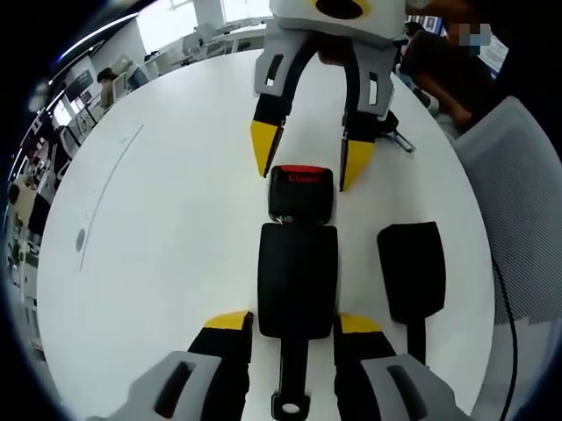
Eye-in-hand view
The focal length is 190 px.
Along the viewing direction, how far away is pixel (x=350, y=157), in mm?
Maybe 134 millimeters.
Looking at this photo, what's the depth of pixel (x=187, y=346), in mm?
116 millimeters or so.
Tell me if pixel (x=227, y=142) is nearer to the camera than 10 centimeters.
no
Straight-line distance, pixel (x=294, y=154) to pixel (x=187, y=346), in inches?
The distance is about 8.4 inches.
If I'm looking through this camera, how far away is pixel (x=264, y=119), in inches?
Close to 5.1 inches.
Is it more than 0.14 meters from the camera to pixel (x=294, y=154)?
yes
